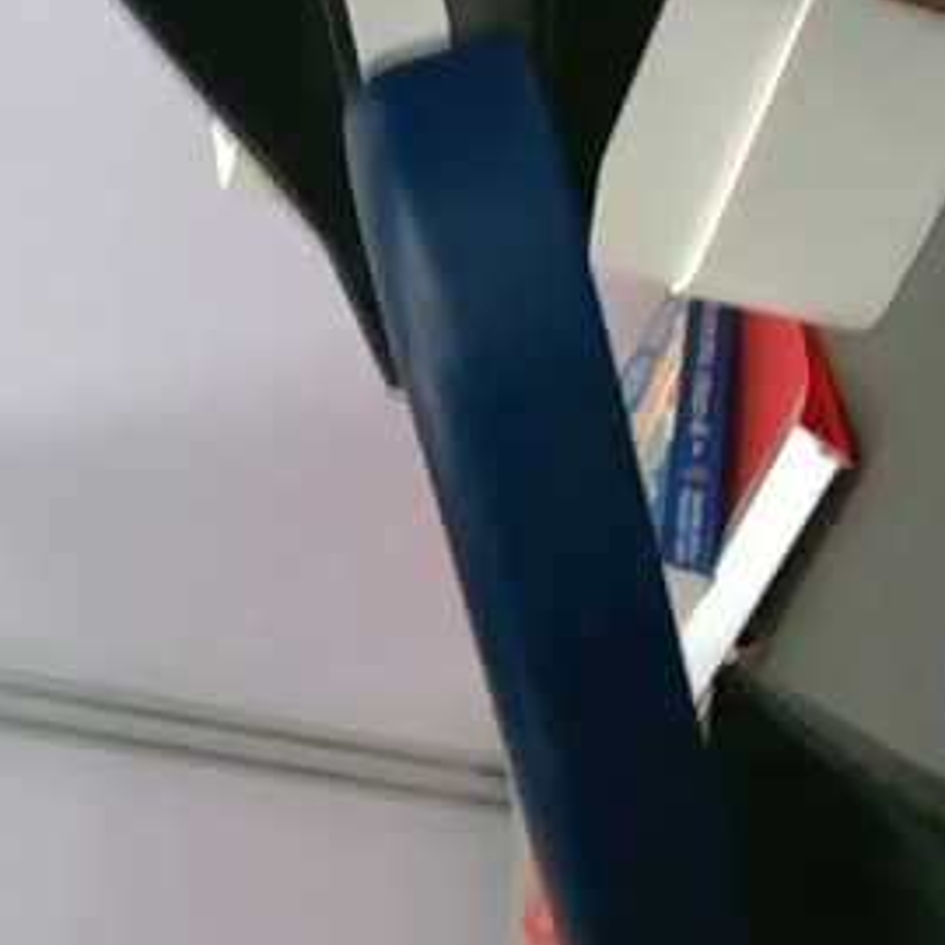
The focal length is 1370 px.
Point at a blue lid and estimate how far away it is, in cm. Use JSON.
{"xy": [530, 596], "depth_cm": 8.7}
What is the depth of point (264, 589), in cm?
87.1
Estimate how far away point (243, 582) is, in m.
0.868
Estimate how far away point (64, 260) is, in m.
0.741
